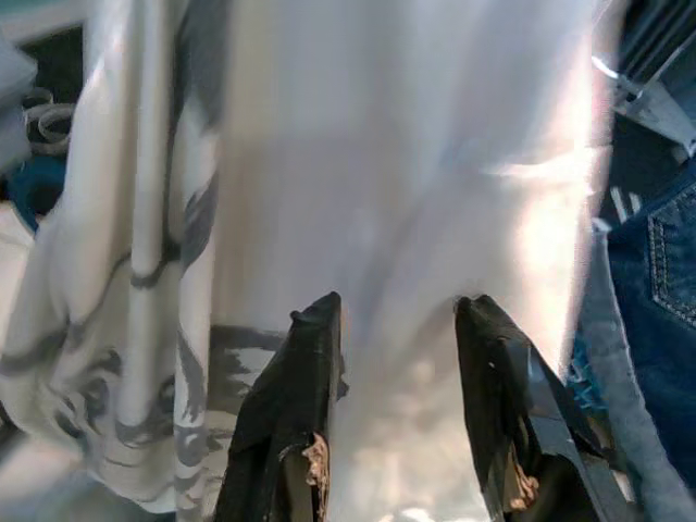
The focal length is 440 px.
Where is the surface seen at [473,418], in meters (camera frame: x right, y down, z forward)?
(0.026, 0.033, 0.090)

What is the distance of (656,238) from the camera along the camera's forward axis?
1.113ft

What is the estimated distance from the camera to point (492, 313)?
0.318ft

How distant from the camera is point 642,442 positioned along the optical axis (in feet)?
1.144

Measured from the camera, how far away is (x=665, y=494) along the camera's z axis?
1.134 ft

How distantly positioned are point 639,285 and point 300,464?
1.211 feet

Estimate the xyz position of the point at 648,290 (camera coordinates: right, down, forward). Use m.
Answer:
(0.236, 0.028, 0.341)

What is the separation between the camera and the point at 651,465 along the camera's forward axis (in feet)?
1.139

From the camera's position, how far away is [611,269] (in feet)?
1.187

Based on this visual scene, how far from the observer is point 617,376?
35.3 cm

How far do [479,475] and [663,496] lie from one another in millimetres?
373

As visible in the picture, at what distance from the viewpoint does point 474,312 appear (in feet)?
0.325

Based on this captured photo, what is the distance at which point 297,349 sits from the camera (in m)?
0.083

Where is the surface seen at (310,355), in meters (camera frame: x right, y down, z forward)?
(-0.007, 0.018, 0.081)
